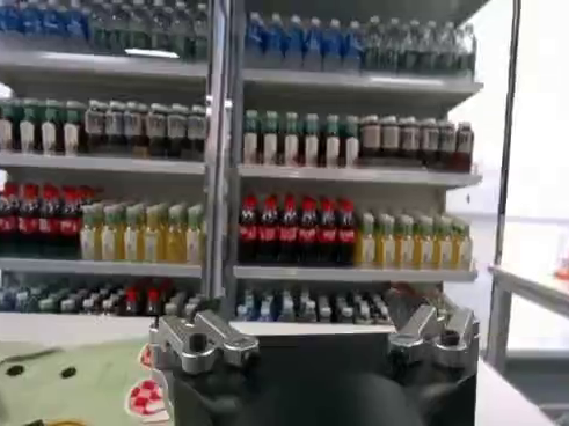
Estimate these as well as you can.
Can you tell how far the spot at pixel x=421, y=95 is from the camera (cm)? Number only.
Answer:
147.3
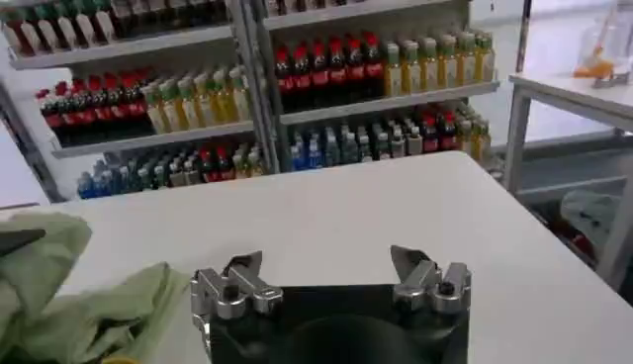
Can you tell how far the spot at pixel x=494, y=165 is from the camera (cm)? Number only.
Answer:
142.8
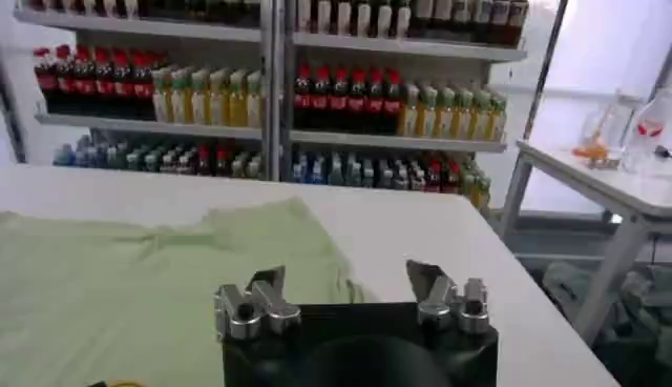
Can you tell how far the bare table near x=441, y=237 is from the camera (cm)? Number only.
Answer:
56.3
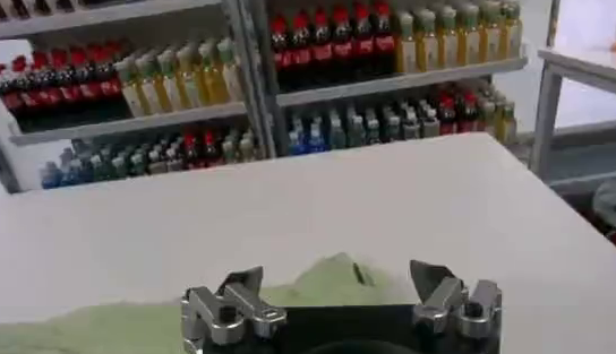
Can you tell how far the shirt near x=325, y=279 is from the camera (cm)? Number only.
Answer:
36.3
